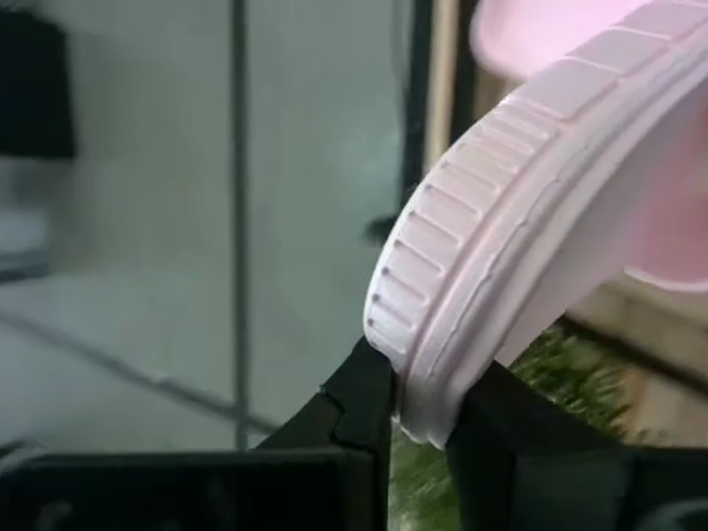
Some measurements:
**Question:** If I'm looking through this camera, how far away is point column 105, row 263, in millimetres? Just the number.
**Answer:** 2399

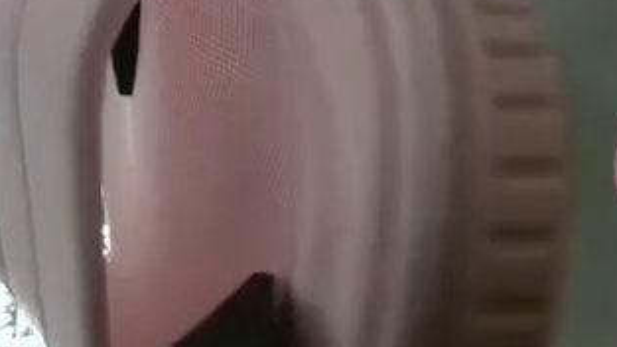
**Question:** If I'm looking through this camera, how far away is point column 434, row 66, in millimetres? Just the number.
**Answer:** 72

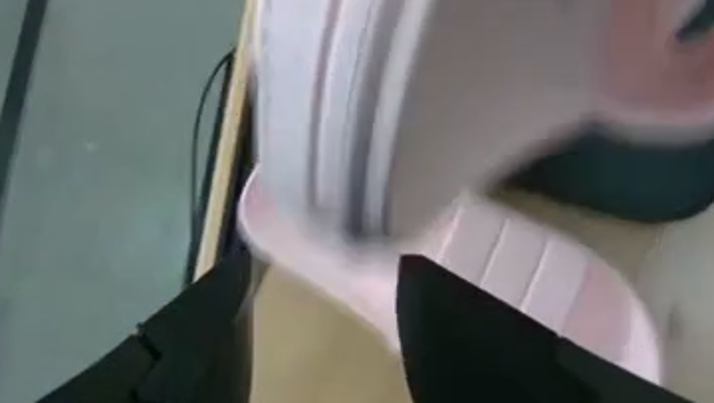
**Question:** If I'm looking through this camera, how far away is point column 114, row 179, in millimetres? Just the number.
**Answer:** 1569

